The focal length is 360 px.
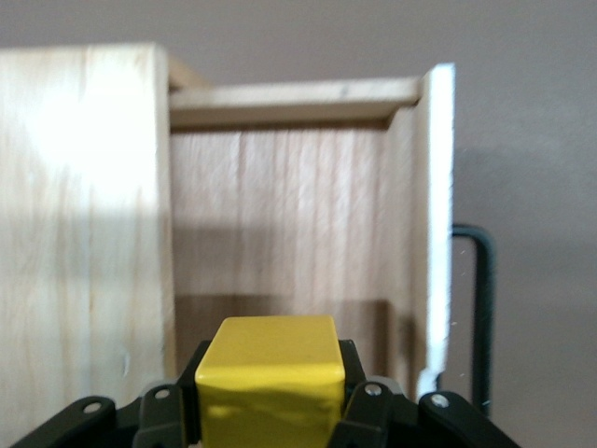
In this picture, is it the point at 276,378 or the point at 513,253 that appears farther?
the point at 513,253

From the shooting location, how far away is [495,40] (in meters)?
0.317

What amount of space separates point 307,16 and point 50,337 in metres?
0.322

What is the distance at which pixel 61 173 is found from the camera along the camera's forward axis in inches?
6.16

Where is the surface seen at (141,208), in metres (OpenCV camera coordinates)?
(-0.071, -0.008, 0.160)

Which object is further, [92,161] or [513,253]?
[513,253]

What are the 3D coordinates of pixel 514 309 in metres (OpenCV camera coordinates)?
(0.201, 0.079, 0.338)

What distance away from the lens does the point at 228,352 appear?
127 millimetres

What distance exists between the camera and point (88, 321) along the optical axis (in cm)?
15.5

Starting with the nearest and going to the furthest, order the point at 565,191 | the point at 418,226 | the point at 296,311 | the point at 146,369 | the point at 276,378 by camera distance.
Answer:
the point at 276,378, the point at 146,369, the point at 418,226, the point at 296,311, the point at 565,191

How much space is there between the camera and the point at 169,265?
0.163 meters

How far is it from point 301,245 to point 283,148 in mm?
58

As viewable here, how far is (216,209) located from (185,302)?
62 millimetres

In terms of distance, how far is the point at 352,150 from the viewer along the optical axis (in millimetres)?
204

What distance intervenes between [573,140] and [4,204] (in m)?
0.409

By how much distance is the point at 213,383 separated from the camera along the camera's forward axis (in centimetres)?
11.3

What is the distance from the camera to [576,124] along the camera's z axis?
1.035 ft
